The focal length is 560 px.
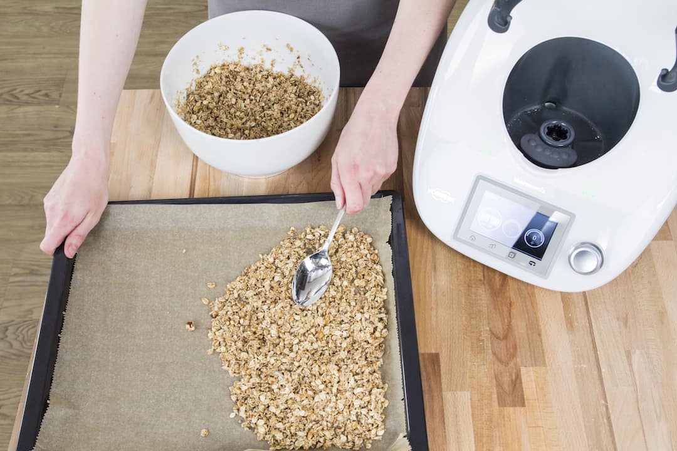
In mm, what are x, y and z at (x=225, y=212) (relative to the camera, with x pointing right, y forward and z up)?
(-199, 978, 24)

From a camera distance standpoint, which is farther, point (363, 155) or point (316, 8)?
point (316, 8)

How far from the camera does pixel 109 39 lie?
3.08 feet

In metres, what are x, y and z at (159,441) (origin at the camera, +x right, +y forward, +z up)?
(-0.26, 0.81, -0.31)

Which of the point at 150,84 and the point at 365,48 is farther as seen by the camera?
the point at 150,84

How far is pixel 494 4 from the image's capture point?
0.75 m

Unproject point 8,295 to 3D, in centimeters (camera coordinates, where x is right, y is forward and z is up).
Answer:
(-105, 177, -22)

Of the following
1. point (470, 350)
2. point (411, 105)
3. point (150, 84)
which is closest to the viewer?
point (470, 350)

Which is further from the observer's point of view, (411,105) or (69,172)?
(411,105)

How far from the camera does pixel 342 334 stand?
0.88 meters

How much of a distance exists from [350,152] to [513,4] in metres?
0.31

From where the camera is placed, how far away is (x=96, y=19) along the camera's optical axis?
929 millimetres

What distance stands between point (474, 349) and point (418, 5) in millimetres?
575

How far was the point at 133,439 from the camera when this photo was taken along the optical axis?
81 centimetres

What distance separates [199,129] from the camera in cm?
100

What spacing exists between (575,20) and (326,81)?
1.48 feet

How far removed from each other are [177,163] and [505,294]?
0.64 m

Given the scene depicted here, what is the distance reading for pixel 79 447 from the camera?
81 cm

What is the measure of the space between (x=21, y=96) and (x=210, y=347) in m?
1.71

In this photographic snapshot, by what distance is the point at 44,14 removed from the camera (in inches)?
91.0

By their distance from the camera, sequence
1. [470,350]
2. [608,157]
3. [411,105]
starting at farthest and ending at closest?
[411,105] > [470,350] > [608,157]

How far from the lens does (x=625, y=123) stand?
781mm

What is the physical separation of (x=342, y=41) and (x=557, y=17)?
1.81 feet
